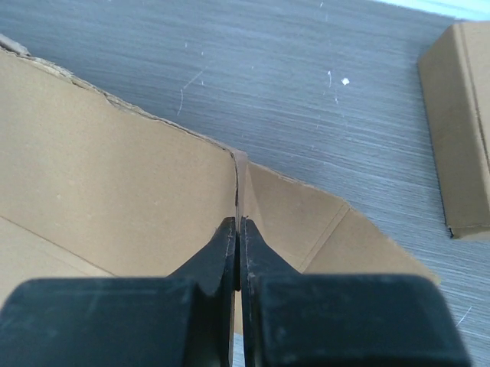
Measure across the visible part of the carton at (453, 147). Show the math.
Actual span ≈ 19.4 cm
Edges: (453, 24), (453, 237)
Span in pixels = 237 - 24 = 213 px
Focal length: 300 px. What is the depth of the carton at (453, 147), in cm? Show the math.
Distance from the camera = focal length * actual span / span in pixels = 300 * 19.4 / 213 = 27.3 cm
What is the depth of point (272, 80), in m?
0.32
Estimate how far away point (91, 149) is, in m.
0.23
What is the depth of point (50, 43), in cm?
33.5
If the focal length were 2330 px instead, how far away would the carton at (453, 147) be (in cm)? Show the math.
Distance from the camera = focal length * actual span / span in pixels = 2330 * 19.4 / 213 = 212.2 cm
